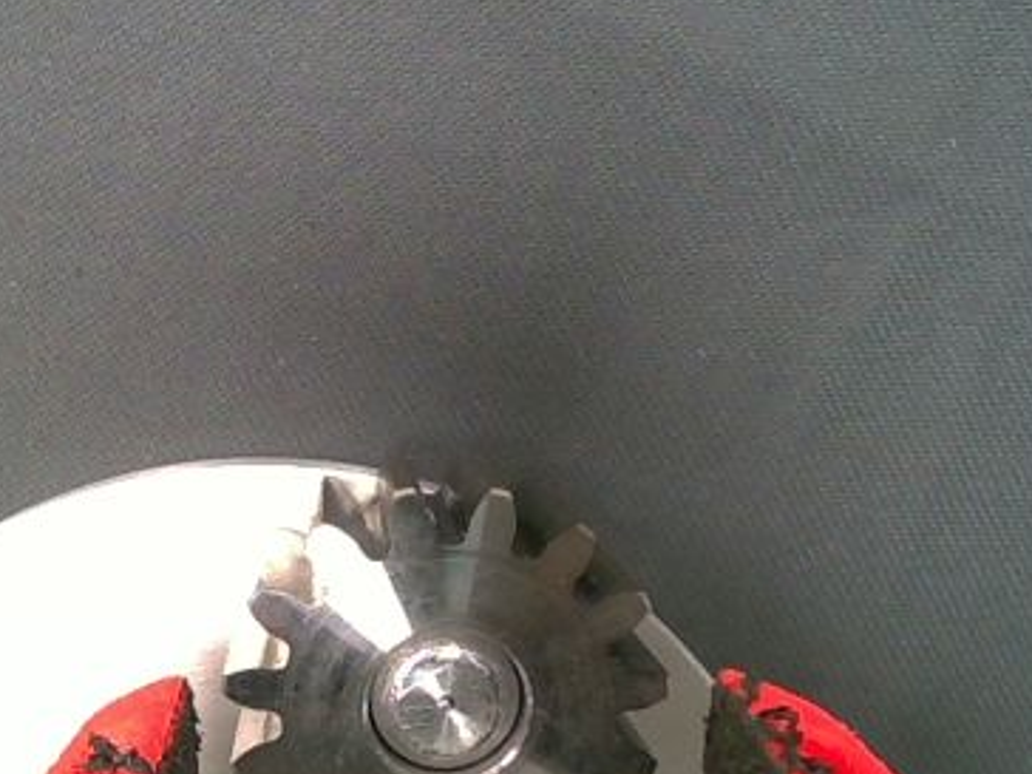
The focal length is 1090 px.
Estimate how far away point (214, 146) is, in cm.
12.9
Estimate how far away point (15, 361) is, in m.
0.13
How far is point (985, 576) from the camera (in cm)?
14.0
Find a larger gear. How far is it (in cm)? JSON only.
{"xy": [446, 690], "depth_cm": 9.1}
